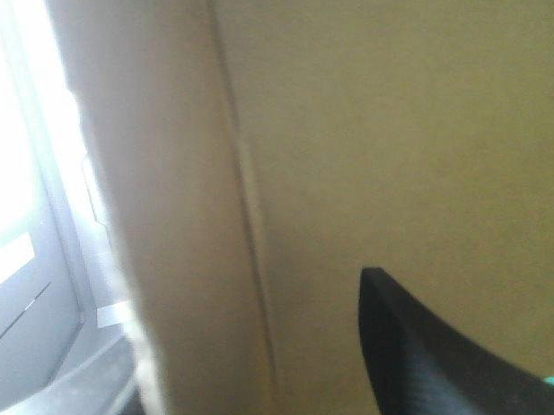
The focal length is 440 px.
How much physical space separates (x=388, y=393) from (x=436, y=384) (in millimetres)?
31

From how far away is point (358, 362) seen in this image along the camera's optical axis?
0.556 ft

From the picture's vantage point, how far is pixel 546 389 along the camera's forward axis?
6.7cm

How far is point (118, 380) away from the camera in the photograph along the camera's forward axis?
0.234 feet

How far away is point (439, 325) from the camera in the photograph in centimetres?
8.8

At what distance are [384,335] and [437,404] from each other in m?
0.028

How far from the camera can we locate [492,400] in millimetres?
63

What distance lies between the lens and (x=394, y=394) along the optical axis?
94mm

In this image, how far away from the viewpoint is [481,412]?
0.060 m

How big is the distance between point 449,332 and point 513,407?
0.082ft

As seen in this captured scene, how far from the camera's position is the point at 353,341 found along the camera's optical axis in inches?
6.61

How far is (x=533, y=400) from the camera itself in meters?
0.063

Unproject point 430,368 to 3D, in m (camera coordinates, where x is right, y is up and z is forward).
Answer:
(0.025, -0.026, 0.074)

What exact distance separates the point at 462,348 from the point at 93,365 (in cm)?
6.4

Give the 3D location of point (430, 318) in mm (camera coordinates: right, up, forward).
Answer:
(31, -22, 91)

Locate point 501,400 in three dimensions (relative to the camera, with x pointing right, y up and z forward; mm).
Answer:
(31, -27, 63)
